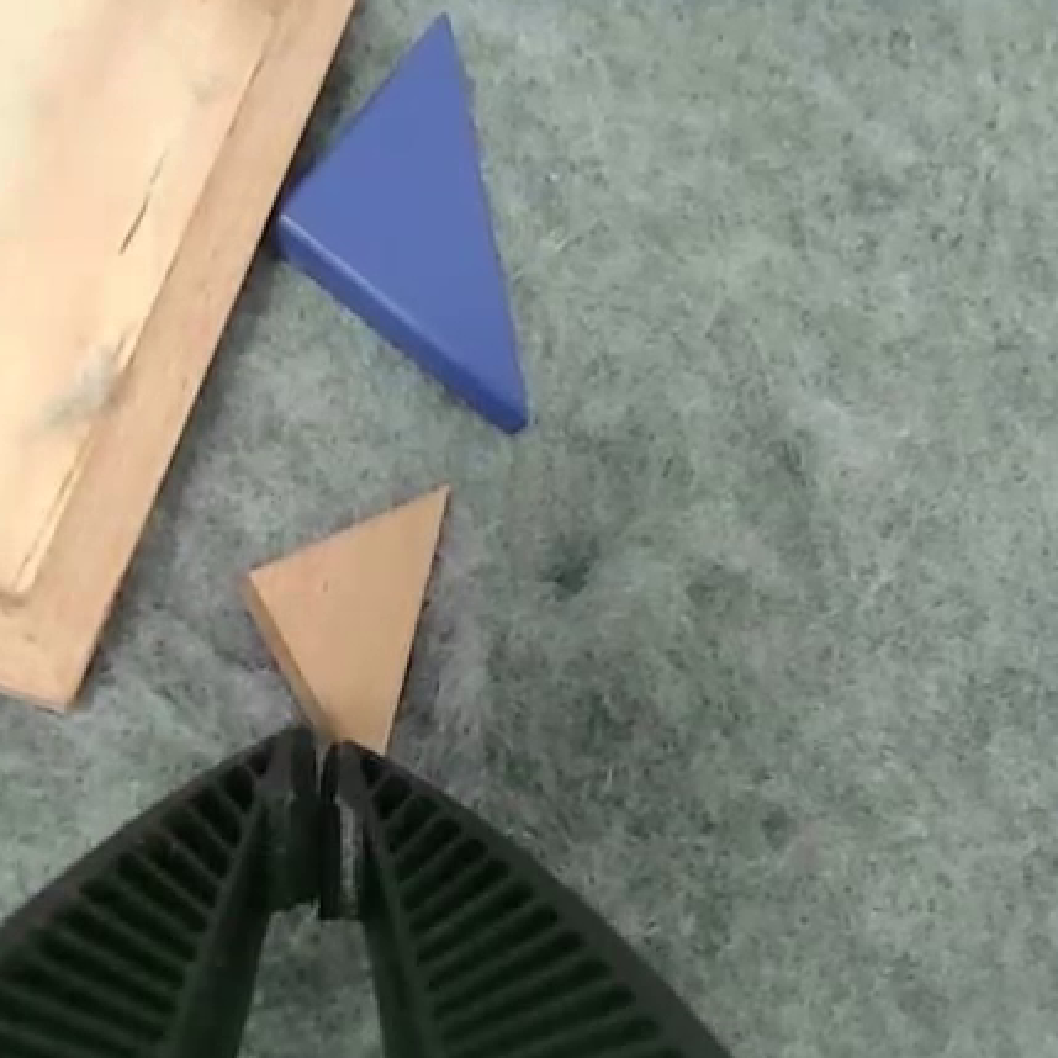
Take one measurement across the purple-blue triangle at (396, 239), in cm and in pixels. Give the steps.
Physical span: about 3.3 cm
Edge pixels: (288, 261), (491, 221)
Apparent span = sqrt((491 - 288)^2 + (261 - 221)^2) = 207 px
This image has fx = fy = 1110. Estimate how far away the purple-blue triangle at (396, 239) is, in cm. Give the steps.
Depth = focal length * physical span / apparent span = 1110 * 3.3 / 207 = 17.7 cm
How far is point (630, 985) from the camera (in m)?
0.088
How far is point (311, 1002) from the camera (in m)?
0.146
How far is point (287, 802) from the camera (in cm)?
11.9
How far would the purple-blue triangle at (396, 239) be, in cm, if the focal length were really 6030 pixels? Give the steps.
Depth = focal length * physical span / apparent span = 6030 * 3.3 / 207 = 96.1 cm
